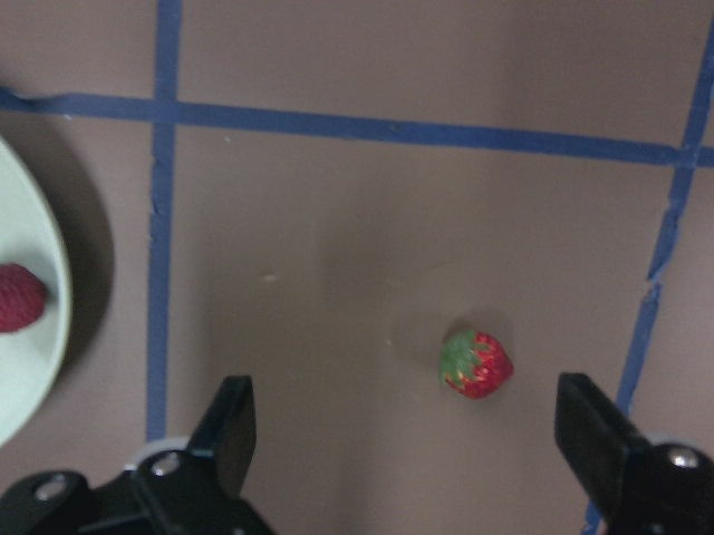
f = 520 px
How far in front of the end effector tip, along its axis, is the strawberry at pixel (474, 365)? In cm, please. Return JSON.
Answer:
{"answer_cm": 7.8}
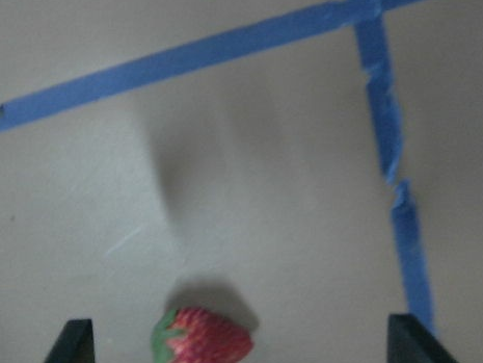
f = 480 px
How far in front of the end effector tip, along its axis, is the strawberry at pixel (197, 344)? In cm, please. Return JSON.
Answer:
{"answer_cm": 1.9}
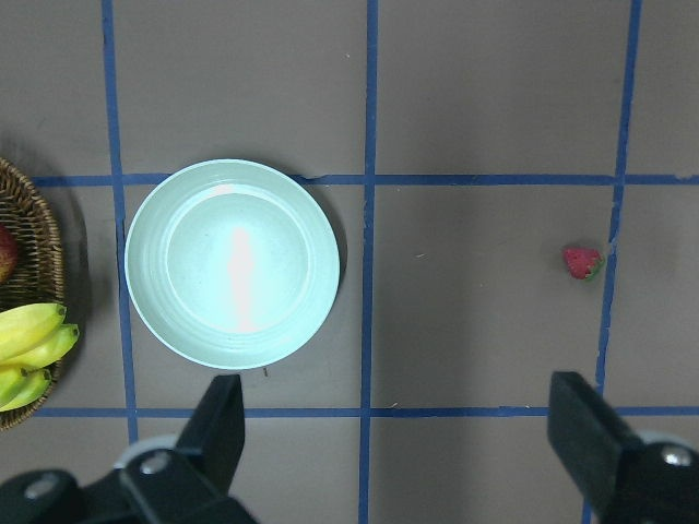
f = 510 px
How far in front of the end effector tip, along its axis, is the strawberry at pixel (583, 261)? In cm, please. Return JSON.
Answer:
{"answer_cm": 32.1}
